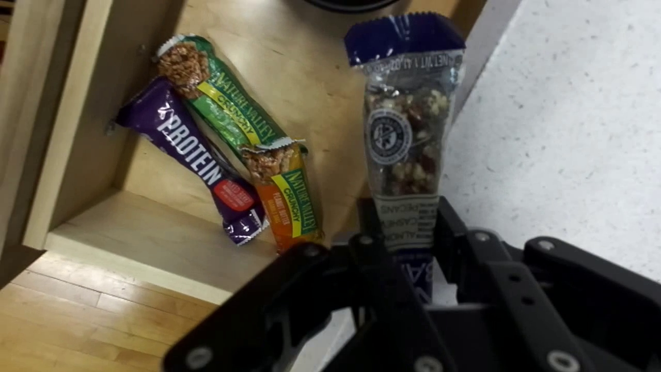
Prompt: If you measured straight from the drawer at (x=305, y=67) to the nut bar at (x=405, y=139) with a ruler, what would you get?
Options: 0.281 meters | 0.194 meters | 0.134 meters | 0.092 meters
Response: 0.194 meters

Prompt: What's the range from the camera to point (x=139, y=21)?
Options: 0.242 meters | 0.152 meters
Response: 0.242 meters

Prompt: How far do you reckon point (x=595, y=265) is from point (x=101, y=303)?
Options: 0.770 meters | 1.330 meters | 2.297 meters
Response: 1.330 meters

